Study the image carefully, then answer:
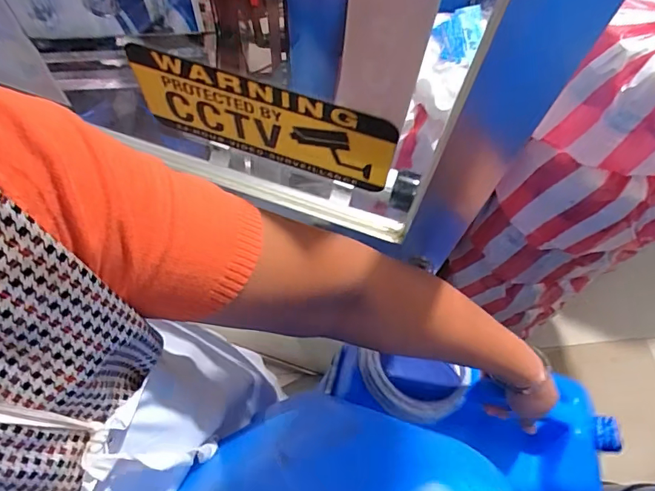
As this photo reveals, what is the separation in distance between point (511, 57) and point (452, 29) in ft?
1.80

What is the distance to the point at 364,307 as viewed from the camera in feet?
1.10

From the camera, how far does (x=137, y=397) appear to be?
0.26m

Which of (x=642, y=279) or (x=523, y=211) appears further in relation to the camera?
(x=642, y=279)

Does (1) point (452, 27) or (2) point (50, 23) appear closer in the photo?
(1) point (452, 27)

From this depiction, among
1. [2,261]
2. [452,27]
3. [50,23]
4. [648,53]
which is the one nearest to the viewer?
[2,261]

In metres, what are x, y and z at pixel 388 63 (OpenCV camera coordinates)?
(0.040, -0.120, 0.310)

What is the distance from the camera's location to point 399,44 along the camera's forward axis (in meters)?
0.29

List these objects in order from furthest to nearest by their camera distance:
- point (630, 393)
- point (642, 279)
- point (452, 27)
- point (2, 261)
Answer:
point (642, 279), point (630, 393), point (452, 27), point (2, 261)

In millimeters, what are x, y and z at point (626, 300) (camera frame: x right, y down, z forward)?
(1159, 215, 1831)

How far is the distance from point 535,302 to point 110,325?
1.01 meters

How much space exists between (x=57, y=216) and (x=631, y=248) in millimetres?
920

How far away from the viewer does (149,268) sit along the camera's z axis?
22.5cm

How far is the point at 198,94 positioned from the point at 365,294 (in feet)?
0.72

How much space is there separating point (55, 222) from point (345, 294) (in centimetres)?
18.7

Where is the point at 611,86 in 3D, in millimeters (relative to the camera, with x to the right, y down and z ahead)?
(377, -212, 629)

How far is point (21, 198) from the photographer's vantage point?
17.9 centimetres

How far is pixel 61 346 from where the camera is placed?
202 mm

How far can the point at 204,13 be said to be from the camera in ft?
3.50

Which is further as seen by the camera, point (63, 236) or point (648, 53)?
point (648, 53)

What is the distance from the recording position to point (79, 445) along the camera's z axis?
22.7 cm

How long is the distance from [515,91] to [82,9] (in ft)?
3.11

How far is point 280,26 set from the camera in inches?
66.72
